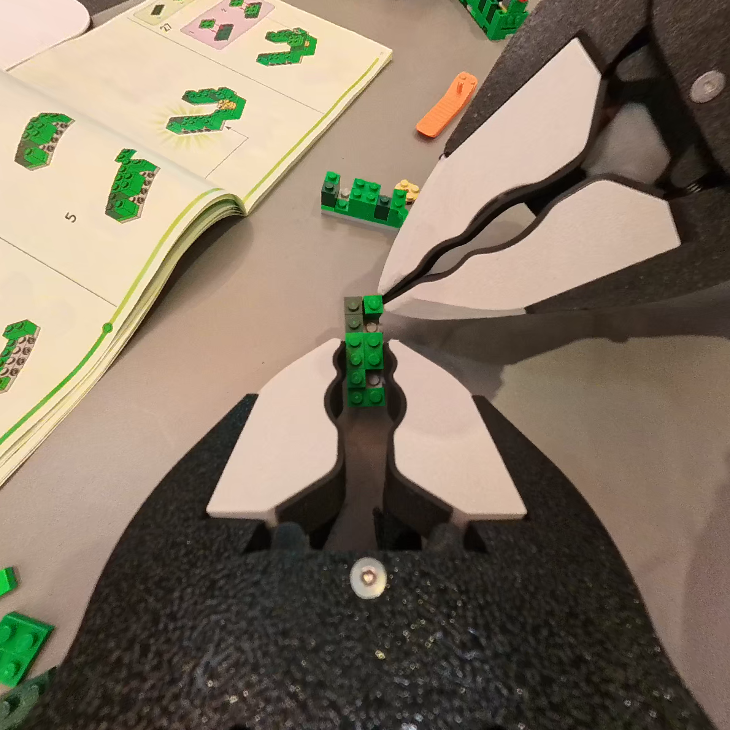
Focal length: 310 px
- the small bright green brick near (373,305) distance from lens (millimetres): 132
- dist the open instruction booklet near (158,158) to the orange brick separator near (446,107) (millimetres): 199
- direct distance the surface at (643,142)–the narrow green brick assembly near (365,367) (millimetres): 114
- the orange brick separator near (446,107) depth (millimetres): 226
- depth at the grey table near (276,316) (millimetres): 161
- the open instruction booklet near (158,158) camera depth (millimetres): 158
- closest to lens, the surface at (499,728) or the narrow green brick assembly near (365,367): surface at (499,728)
